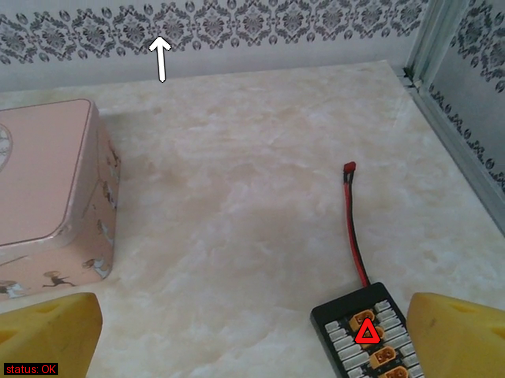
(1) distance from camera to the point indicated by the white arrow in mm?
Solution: 471
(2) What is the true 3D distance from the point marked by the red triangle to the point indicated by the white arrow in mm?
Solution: 475
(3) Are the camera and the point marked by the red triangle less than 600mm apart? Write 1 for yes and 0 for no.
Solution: 1
